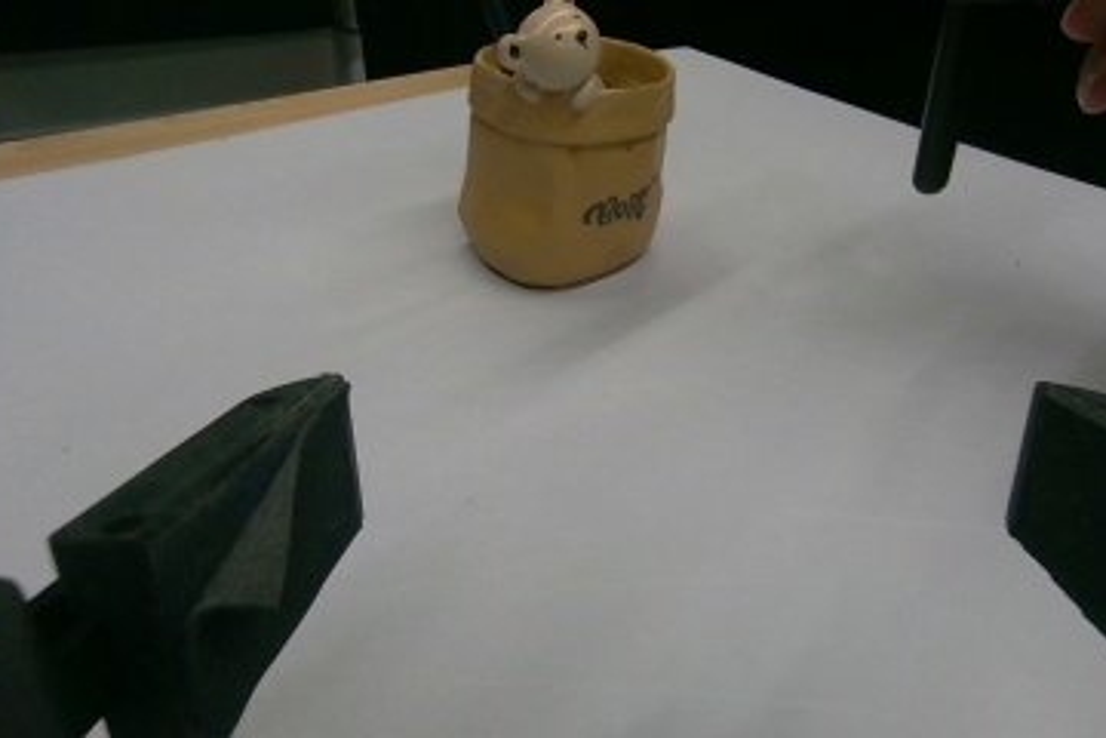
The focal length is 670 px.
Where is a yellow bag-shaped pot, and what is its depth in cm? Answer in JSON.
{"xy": [566, 164], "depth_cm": 23.8}
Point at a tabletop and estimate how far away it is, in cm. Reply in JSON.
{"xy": [702, 508], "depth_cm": 19.4}
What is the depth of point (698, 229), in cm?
32.7
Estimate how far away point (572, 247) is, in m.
0.257
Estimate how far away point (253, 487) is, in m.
0.068
